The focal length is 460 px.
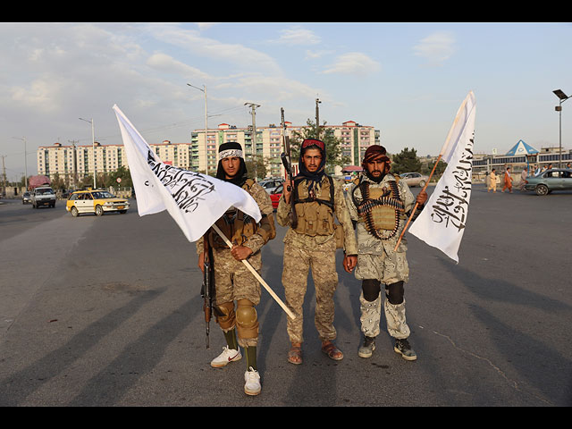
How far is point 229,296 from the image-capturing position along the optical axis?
12.6 feet

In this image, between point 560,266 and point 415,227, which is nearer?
point 415,227

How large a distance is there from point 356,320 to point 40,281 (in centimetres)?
566

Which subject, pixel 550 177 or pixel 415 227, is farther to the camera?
pixel 550 177

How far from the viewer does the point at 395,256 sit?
163 inches

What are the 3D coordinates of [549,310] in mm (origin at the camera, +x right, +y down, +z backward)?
(3076, 1123, -5348)

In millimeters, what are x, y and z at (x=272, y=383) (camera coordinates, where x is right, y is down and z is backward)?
(-108, 1322, -3572)

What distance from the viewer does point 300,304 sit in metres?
4.12

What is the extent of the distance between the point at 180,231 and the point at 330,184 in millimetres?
11911

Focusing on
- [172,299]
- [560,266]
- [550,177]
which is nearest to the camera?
[172,299]

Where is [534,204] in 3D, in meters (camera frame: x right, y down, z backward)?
(11.91, -0.49, -21.97)

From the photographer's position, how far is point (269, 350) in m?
4.32

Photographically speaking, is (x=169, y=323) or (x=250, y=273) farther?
(x=169, y=323)

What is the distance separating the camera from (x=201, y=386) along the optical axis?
3.53 meters

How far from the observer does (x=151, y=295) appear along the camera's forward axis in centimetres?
661

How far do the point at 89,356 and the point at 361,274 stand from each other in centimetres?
263

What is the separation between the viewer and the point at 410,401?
3.20 m

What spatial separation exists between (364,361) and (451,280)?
374 cm

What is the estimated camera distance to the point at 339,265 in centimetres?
864

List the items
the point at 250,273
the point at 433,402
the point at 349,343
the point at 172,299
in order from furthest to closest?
the point at 172,299 > the point at 349,343 > the point at 250,273 > the point at 433,402

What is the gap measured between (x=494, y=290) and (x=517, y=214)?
12555 millimetres

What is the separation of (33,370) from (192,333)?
59.0 inches

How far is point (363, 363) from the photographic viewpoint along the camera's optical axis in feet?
13.0
